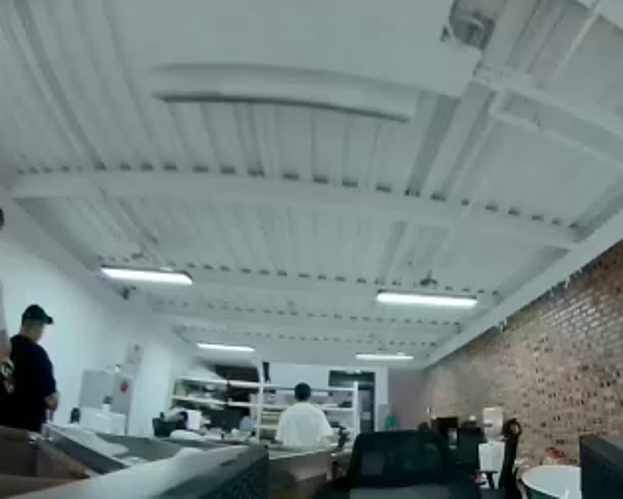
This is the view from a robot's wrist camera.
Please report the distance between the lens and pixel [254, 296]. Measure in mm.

Close to 4658 mm.

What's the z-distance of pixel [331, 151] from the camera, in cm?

Around 218.3 cm.

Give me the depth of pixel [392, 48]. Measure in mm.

Around 1172 mm.

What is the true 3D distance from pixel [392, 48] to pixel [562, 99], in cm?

It comes to 88.1 cm.

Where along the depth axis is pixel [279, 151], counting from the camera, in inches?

89.3 in, roughly.

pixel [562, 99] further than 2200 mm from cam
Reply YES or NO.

NO

